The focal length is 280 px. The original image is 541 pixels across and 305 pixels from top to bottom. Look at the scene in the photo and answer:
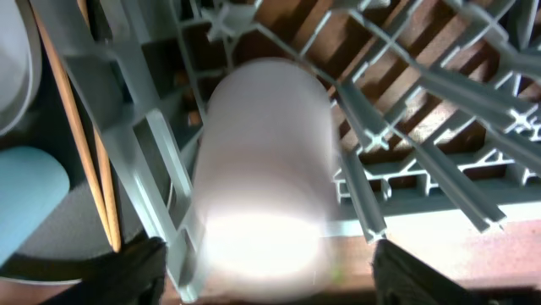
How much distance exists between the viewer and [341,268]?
0.28 metres

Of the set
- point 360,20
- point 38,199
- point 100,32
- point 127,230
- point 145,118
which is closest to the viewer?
point 145,118

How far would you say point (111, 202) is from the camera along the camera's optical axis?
0.819 feet

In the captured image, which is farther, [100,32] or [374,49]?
[100,32]

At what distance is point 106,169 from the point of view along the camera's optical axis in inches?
9.18

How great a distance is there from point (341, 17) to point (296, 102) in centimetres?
7.9

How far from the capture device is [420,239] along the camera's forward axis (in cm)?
25.5

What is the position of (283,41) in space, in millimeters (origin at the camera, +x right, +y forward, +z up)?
(9, 168, 67)

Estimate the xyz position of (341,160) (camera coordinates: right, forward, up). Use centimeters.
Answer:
(5.4, 20.2, -0.6)

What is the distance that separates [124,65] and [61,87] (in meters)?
0.12

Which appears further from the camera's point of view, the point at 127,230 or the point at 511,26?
the point at 127,230

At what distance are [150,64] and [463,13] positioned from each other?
0.18 m

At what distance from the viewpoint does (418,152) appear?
0.633ft

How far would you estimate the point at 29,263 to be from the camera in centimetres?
30.2

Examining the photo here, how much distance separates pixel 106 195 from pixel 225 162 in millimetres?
186

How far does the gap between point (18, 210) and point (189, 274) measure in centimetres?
13.8

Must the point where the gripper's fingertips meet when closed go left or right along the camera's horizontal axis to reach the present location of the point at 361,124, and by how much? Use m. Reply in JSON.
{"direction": "right", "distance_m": 0.040}

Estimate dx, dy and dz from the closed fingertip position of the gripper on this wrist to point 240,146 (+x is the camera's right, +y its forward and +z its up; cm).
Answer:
(-1.1, 1.8, 3.7)

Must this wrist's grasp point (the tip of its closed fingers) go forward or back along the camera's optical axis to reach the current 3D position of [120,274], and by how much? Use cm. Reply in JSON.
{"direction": "back", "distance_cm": 2.7}

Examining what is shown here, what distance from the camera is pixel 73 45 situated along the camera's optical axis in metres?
0.10

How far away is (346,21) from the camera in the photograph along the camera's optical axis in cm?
17.0

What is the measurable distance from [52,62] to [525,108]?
0.27 meters

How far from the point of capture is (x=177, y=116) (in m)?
0.18

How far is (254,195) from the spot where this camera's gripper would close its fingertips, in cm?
2.2

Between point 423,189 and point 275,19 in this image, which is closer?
point 275,19

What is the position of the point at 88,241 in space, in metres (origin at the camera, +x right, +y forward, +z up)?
(-0.188, 0.284, -0.093)

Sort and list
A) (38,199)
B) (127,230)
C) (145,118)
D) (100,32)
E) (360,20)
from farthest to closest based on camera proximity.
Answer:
(127,230) → (38,199) → (100,32) → (360,20) → (145,118)
